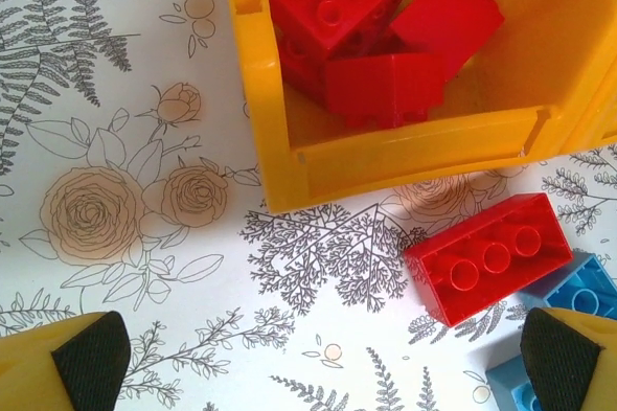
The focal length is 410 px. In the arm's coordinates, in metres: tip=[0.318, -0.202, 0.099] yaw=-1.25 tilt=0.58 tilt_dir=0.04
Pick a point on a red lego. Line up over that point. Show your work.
Red lego: at (451, 20)
Where the gripper would land: (288, 280)
Offset right in the picture ~ 0.061 m
Offset up in the picture ~ 0.103 m
Picture right, in the arm's axes = (cos(yaw), sin(yaw)) = (cos(-1.25), sin(-1.25)) = (0.315, -0.949)
Picture up, in the arm's axes = (-sin(yaw), cos(yaw)) = (0.949, 0.315)
Move = offset right * picture right + offset up * picture up = 0.061 * (0.315, -0.949) + 0.103 * (0.949, 0.315) = (0.117, -0.025) m
New position = tip + move = (0.318, -0.202) + (0.117, -0.025) = (0.435, -0.227) m
Distance to move = sqrt(0.117**2 + (-0.025)**2) = 0.120 m
Already lined up (within 0.02 m)? 0.120 >= 0.02, so no
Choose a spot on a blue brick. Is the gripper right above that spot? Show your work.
Blue brick: at (580, 287)
Where the gripper would land: (288, 280)
Offset right in the picture ~ 0.126 m
Offset up in the picture ~ -0.005 m
Picture right, in the arm's axes = (cos(yaw), sin(yaw)) = (cos(-1.25), sin(-1.25)) = (0.315, -0.949)
Picture up, in the arm's axes = (-sin(yaw), cos(yaw)) = (0.949, 0.315)
Move = offset right * picture right + offset up * picture up = 0.126 * (0.315, -0.949) + (-0.005) * (0.949, 0.315) = (0.035, -0.121) m
New position = tip + move = (0.318, -0.202) + (0.035, -0.121) = (0.353, -0.323) m
Distance to move = sqrt(0.035**2 + (-0.121)**2) = 0.126 m
Lined up (within 0.02 m)? 0.126 >= 0.02, so no
